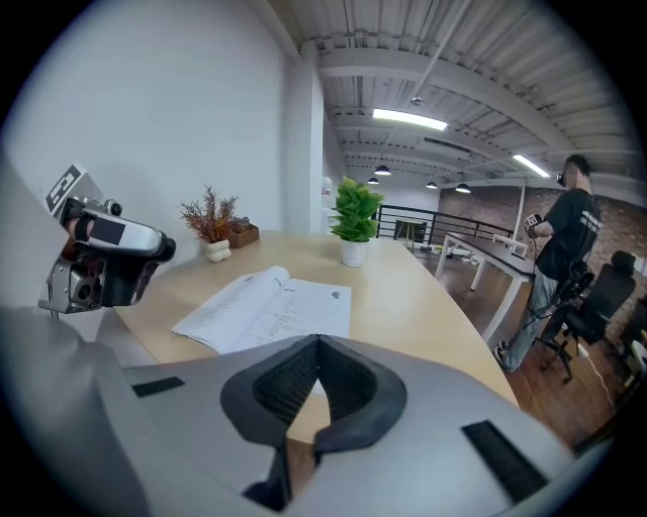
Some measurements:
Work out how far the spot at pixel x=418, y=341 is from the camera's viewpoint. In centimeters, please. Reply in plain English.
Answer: The estimated depth of the spot at pixel x=418, y=341 from the camera is 23.7 cm.
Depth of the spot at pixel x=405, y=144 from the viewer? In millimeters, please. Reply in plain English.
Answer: Seen from the camera, the spot at pixel x=405, y=144 lies at a depth of 3470 mm.
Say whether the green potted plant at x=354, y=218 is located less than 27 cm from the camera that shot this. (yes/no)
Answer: No
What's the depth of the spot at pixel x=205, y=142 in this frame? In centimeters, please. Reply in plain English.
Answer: The camera is separated from the spot at pixel x=205, y=142 by 52.8 cm.
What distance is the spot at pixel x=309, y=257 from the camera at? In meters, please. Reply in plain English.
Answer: The spot at pixel x=309, y=257 lies at roughly 0.610 m from the camera.
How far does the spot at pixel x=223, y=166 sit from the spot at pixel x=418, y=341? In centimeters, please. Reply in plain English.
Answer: The spot at pixel x=418, y=341 and the spot at pixel x=223, y=166 sit about 108.3 cm from each other.
